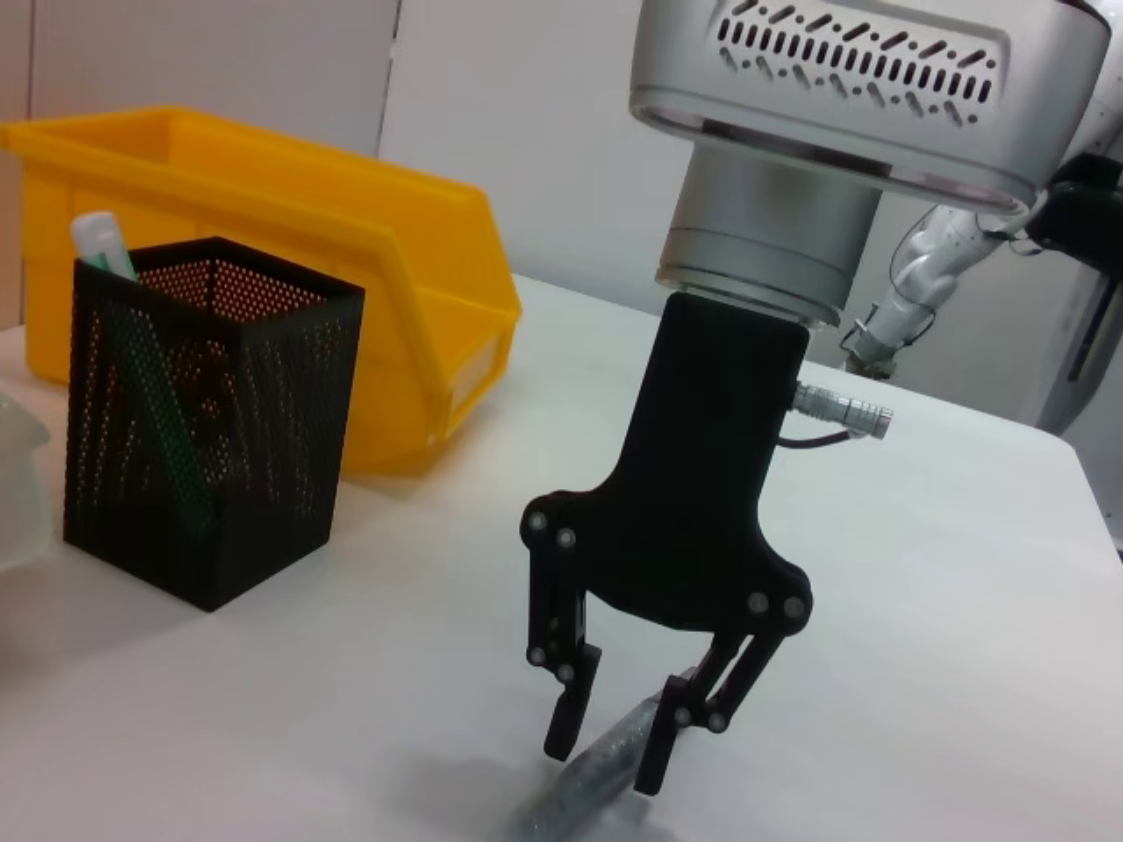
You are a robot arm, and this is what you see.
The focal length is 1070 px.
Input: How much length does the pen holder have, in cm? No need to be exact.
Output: Approx. 14 cm
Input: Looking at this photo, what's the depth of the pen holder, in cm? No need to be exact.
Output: Approx. 36 cm
